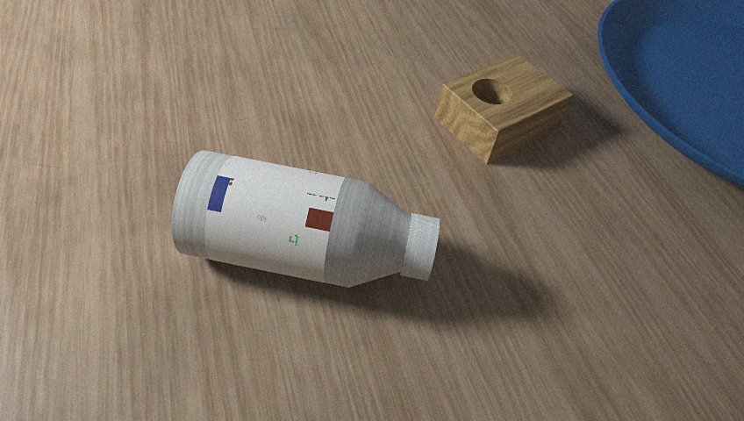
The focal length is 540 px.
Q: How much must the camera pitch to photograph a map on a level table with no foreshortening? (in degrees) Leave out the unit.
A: 40
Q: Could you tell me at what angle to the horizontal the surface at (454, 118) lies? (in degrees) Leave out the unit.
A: 90
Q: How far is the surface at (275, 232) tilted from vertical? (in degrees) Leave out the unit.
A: 39
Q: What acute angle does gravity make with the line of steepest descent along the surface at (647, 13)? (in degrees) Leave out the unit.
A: 53
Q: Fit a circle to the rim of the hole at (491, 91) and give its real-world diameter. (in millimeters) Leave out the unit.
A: 25
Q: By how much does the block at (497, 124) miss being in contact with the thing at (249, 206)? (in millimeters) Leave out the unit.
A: 82
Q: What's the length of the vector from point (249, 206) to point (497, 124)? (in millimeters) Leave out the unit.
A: 158
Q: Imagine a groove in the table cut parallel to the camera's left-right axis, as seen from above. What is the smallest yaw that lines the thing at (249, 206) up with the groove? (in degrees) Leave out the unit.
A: 10
